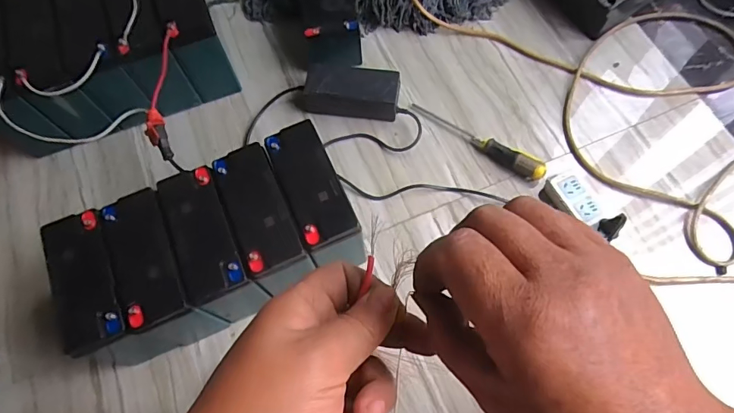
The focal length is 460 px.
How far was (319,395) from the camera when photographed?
0.185m

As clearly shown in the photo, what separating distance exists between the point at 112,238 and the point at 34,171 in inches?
14.72

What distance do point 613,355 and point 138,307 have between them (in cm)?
54.7

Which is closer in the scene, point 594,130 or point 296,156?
point 296,156

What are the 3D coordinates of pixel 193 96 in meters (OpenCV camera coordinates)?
(-0.315, -0.199, 0.835)

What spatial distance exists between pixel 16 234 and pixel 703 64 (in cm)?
126.4

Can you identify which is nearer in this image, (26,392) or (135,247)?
(135,247)

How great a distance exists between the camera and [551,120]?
0.829 meters

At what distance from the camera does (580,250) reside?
0.184 metres

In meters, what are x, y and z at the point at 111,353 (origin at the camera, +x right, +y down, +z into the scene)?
(-0.380, 0.218, 0.684)

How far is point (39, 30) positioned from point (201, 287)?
1.763 feet

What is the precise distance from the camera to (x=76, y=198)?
81.3 centimetres

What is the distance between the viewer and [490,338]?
17.0cm

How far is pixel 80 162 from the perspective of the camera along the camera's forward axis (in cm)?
83.3

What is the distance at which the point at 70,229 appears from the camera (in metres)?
0.599

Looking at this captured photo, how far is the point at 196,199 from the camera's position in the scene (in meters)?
0.611

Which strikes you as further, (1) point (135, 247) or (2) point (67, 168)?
(2) point (67, 168)

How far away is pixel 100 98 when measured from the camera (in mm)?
746

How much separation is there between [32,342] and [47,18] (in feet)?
1.716

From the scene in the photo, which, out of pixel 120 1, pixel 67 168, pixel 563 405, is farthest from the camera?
pixel 67 168

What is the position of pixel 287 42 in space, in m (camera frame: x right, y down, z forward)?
(-0.159, -0.330, 0.923)

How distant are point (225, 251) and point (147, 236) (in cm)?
10.9

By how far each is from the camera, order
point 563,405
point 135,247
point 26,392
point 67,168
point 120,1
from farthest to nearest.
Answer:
point 67,168, point 120,1, point 26,392, point 135,247, point 563,405
